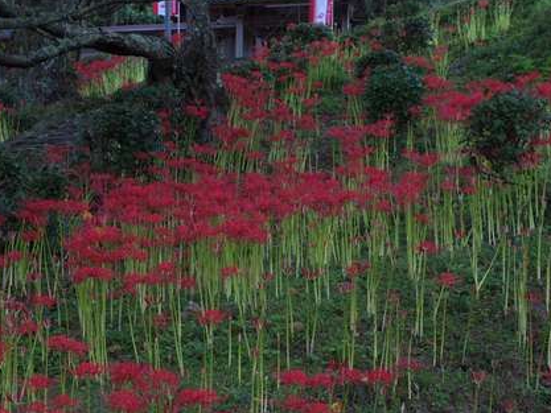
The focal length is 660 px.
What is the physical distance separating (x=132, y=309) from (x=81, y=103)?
5685mm

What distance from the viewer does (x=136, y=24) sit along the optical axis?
768 inches

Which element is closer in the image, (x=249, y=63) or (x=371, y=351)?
(x=371, y=351)

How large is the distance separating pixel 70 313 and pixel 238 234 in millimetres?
1726

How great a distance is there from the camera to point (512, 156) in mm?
6321

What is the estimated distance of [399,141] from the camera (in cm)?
929

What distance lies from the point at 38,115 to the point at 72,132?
77.1 inches

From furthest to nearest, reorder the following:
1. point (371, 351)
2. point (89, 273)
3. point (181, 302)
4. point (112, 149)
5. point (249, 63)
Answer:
point (249, 63) → point (112, 149) → point (181, 302) → point (371, 351) → point (89, 273)

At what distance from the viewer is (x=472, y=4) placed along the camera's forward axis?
579 inches

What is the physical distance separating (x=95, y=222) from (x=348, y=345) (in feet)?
9.20

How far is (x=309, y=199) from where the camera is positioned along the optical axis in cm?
531

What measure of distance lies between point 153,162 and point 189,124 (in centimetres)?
123

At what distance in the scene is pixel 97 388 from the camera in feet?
13.3

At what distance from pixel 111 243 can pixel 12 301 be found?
89 centimetres

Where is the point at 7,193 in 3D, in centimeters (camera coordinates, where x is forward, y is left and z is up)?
(570, 232, 11)

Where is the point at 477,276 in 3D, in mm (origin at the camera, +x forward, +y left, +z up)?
(5527, -1697, -589)

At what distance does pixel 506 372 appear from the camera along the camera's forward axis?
439 centimetres

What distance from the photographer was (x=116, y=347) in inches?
177

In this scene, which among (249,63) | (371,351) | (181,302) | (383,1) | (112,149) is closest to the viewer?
(371,351)

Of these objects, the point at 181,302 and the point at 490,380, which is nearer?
the point at 490,380

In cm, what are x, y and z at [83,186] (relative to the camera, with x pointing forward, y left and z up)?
(762, 221, 23)

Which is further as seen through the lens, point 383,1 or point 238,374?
point 383,1

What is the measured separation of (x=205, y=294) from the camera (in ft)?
18.1
